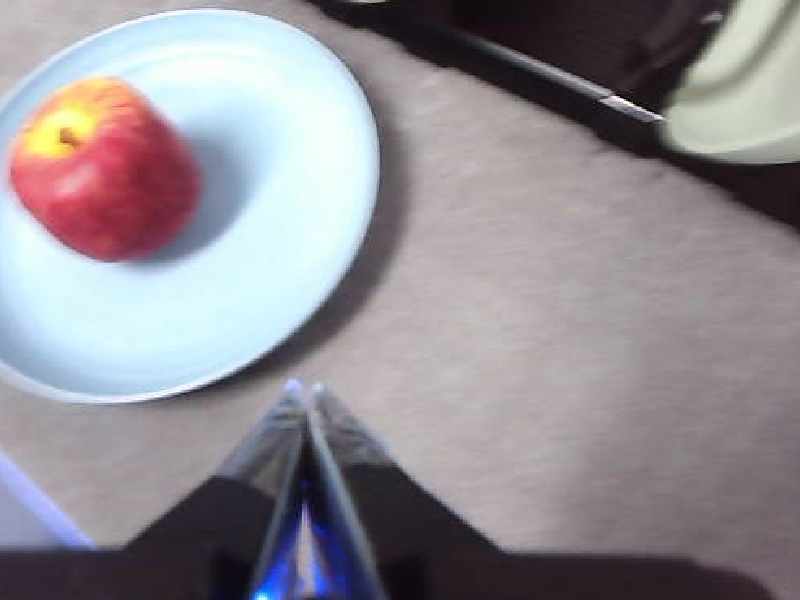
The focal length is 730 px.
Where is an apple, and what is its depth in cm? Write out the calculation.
Position in the image: (108, 176)
Endpoints: (40, 108), (170, 237)
Size in pixels = √((170 − 40)² + (237 − 108)²) = 183 px
Physical size ≈ 7.3 cm
Depth = focal length × physical size ÷ size in pixels = 730 × 7.3 ÷ 183 = 29.1 cm
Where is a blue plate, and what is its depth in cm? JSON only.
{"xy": [273, 116], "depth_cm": 35.1}
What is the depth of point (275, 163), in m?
0.340
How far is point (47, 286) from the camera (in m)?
0.332
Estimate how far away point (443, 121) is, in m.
0.338
